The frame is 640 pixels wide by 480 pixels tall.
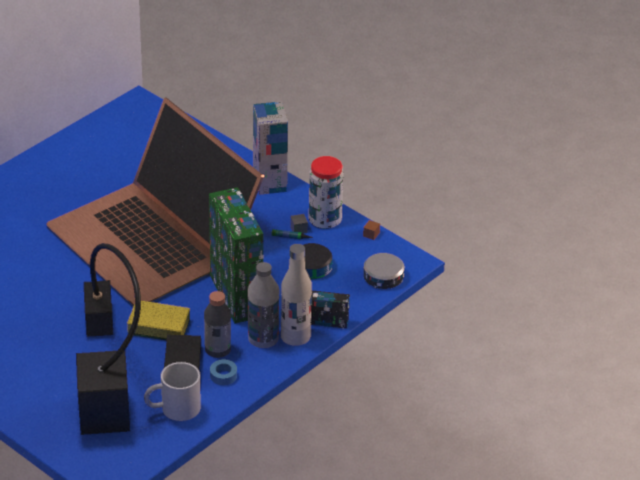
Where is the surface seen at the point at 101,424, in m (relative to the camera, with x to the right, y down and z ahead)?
(-0.418, 0.353, 3.871)

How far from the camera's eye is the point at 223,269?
13.542ft

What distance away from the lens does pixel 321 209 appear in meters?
4.342

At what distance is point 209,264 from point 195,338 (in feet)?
0.829

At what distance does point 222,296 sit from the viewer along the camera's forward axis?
13.090 ft

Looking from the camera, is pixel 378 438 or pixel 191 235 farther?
pixel 378 438

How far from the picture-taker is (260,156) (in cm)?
439.9

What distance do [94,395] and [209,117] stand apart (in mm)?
2383

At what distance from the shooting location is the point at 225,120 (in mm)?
6097

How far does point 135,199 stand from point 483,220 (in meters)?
1.591

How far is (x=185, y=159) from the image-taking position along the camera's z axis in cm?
434.8

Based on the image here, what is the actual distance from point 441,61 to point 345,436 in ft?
5.545

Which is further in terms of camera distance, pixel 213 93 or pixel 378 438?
pixel 213 93

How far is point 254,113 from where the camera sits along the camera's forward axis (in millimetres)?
4396

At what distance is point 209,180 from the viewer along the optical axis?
4297mm

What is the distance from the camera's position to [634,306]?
548.6 cm

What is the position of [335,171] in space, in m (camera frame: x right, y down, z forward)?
(0.033, -0.145, 4.291)

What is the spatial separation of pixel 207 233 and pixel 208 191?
89 millimetres

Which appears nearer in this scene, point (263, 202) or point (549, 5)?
point (263, 202)

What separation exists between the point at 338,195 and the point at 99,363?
0.732 meters

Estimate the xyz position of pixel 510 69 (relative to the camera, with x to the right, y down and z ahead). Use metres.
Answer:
(0.597, -0.534, 6.337)

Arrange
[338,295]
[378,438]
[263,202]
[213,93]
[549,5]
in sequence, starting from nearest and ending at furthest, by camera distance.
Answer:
[338,295], [263,202], [378,438], [213,93], [549,5]

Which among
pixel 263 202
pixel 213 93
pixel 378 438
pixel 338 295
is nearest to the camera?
pixel 338 295
